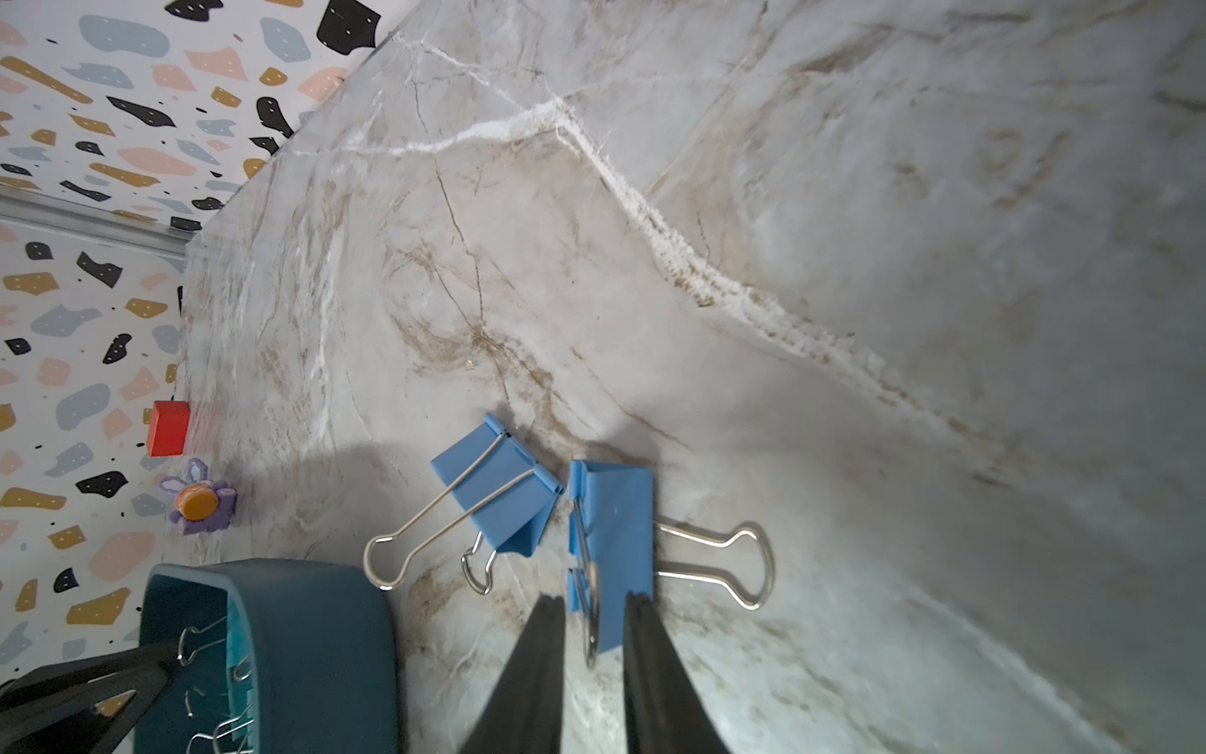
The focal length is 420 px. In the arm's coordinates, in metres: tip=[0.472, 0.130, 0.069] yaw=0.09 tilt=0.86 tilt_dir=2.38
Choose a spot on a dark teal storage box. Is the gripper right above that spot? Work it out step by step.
Dark teal storage box: pixel (316, 624)
Going straight down, the gripper lands at: (691, 564)
Error right in the picture ≈ -0.165 m
Error up in the picture ≈ -0.042 m
Picture right, in the arm's axes = (cos(yaw), sin(yaw)) = (cos(0.09), sin(0.09)) = (0.996, 0.090)
Picture up, in the arm's axes = (-sin(yaw), cos(yaw)) = (-0.090, 0.996)
Move = error right × picture right + error up × picture up = -0.165 × (0.996, 0.090) + (-0.042) × (-0.090, 0.996) = (-0.161, -0.057) m
New position = tip + move = (0.472, 0.130) + (-0.161, -0.057) = (0.311, 0.073) m
Distance to move = √((-0.161)² + (-0.057)²) = 0.171 m
Lined up (within 0.02 m)? 0.171 ≥ 0.02, so no
